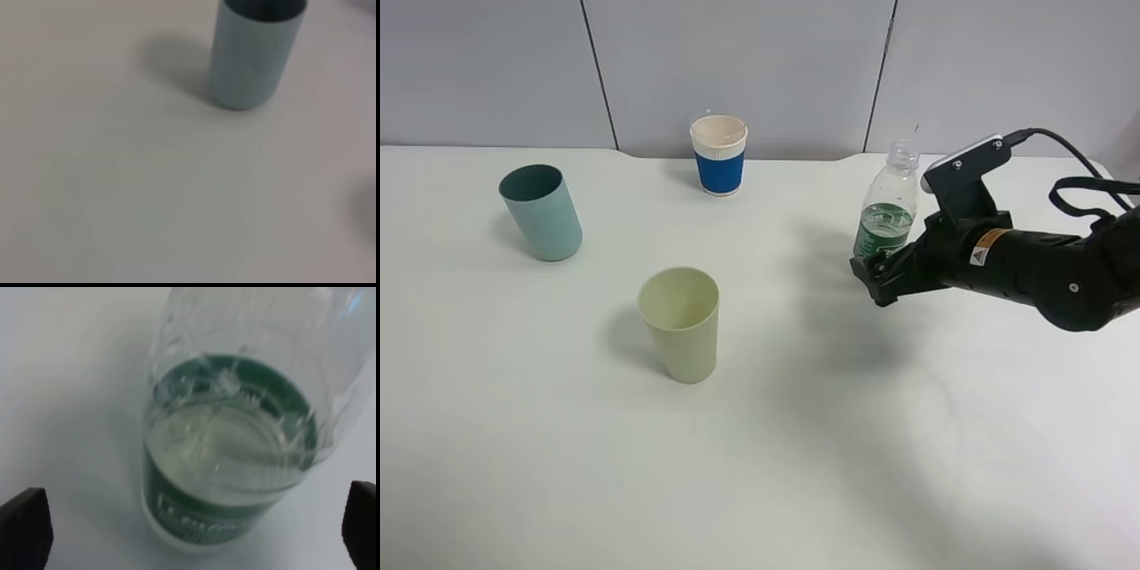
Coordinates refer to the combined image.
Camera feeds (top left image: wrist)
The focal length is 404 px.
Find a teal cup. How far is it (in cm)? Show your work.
Pixel: (255, 53)
Edge pixels: (212, 46), (287, 57)
Span in pixels = √((287 − 212)² + (57 − 46)²) = 76 px
Real span ≈ 6.1 cm
Distance from the camera = focal length × real span / span in pixels = 404 × 6.1 / 76 = 32.4 cm
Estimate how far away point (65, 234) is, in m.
0.315
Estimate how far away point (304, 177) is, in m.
0.341
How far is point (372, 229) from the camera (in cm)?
31.8
